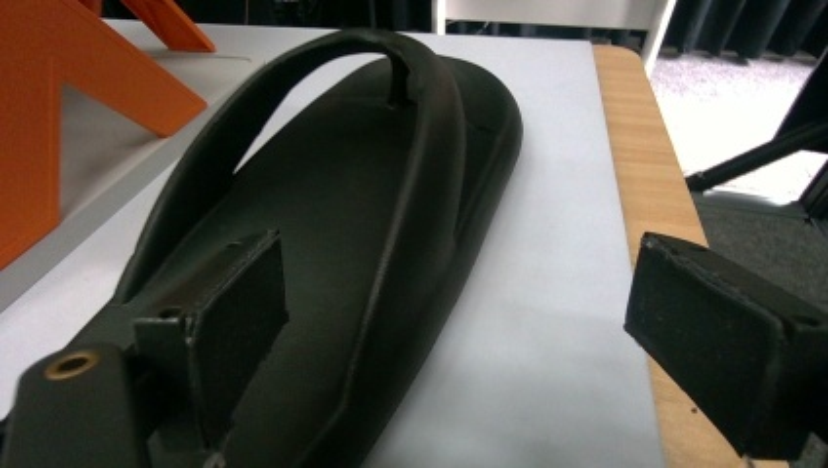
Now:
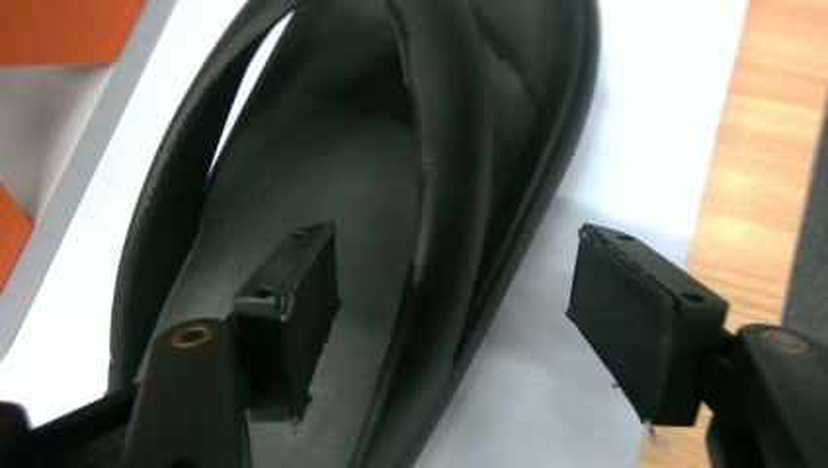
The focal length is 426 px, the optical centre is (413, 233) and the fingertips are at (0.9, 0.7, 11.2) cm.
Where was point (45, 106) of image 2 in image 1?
[98, 163]
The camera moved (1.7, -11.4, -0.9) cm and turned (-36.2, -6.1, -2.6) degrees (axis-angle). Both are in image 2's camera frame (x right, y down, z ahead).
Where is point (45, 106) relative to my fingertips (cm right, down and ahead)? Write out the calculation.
In image 1: (98, 163)
Lens distortion: small
With the camera's turn undone = (98, 163) rotated by (36.2, 6.1, 2.6) degrees = (69, -197)
Parallax in y = -197 − 106 = -303 px
Pixels from centre = -197 − 233 = -430 px
Depth = (focal length × move down − pixels from centre × move ahead) ÷ parallax = (426 × (-11.4) − (-430) × (-0.9)) ÷ (-303) = (-4856.4 − 387) ÷ (-303) = -5243.4 ÷ (-303) = 17.3 cm
Right of the camera ≈ -15.1 cm
Down from the camera ≈ -5.2 cm
Offset = (right, down, depth) − fingertips = (-15.1, -5.2, 17.3) − (0.9, 0.7, 11.2) = (-16.0, -5.9, 6.1) cm
Is that point where the fingertips would close? no
